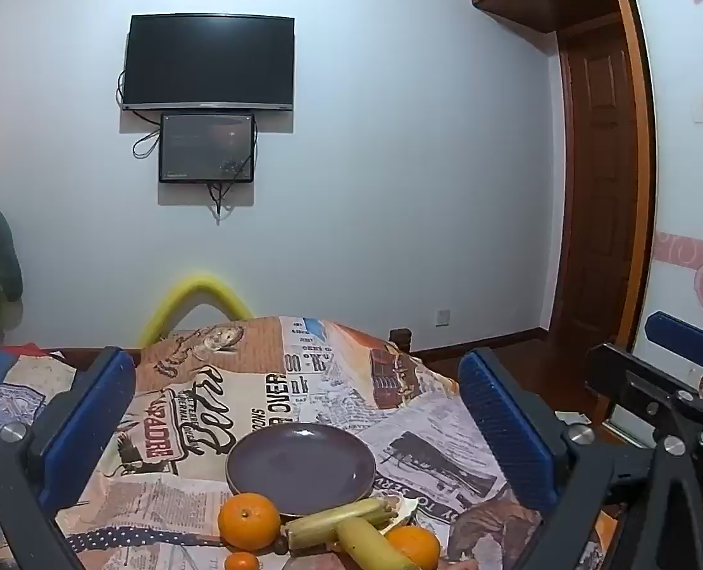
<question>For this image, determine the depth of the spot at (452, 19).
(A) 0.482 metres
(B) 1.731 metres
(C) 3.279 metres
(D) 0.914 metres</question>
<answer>(B)</answer>
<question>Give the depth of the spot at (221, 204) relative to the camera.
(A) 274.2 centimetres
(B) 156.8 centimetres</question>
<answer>(B)</answer>
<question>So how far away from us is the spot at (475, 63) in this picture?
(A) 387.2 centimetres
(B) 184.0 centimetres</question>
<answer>(B)</answer>
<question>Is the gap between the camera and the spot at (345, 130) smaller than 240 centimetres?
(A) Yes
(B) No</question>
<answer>(A)</answer>
